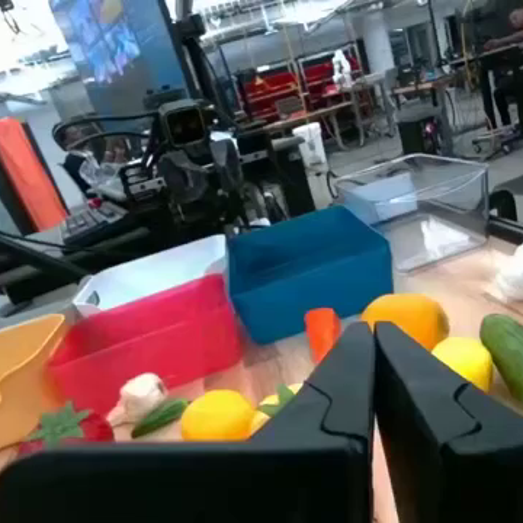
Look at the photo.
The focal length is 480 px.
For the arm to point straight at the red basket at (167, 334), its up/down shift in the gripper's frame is 17.0 centimeters down.
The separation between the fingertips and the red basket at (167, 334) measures 39.2 centimeters.
